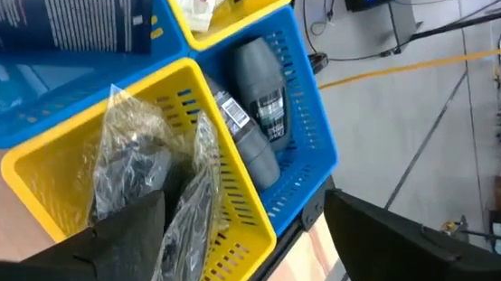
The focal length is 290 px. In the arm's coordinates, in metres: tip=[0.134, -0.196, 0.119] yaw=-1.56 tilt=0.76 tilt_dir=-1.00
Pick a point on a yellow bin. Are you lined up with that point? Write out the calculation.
Yellow bin: pixel (48, 164)
Spot straight below the gripper: (163, 187)
Offset right in the image ≈ -0.047 m
Offset up in the image ≈ 0.012 m
Image right, in the arm's axes = (cos(yaw), sin(yaw)) = (cos(-1.56), sin(-1.56)) = (0.011, -1.000)
Image up, in the arm's axes = (-sin(yaw), cos(yaw)) = (1.000, 0.011)
Move = offset right × image right + offset up × image up = -0.047 × (0.011, -1.000) + 0.012 × (1.000, 0.011) = (0.011, 0.047) m
Goal = tip + move = (0.134, -0.196) + (0.011, 0.047) = (0.145, -0.149) m
Length of the move = √(0.011² + 0.047²) = 0.048 m
Lined up (within 0.02 m)? 0.048 ≥ 0.02, so no
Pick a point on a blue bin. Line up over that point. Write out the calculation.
Blue bin: pixel (12, 91)
Spot straight below the gripper: (163, 187)
Offset right in the image ≈ -0.064 m
Offset up in the image ≈ 0.054 m
Image right, in the arm's axes = (cos(yaw), sin(yaw)) = (cos(-1.56), sin(-1.56)) = (0.011, -1.000)
Image up, in the arm's axes = (-sin(yaw), cos(yaw)) = (1.000, 0.011)
Move = offset right × image right + offset up × image up = -0.064 × (0.011, -1.000) + 0.054 × (1.000, 0.011) = (0.053, 0.065) m
Goal = tip + move = (0.134, -0.196) + (0.053, 0.065) = (0.187, -0.131) m
Length of the move = √(0.053² + 0.065²) = 0.084 m
Lined up to begin with (within 0.02 m)? 0.084 ≥ 0.02, so no
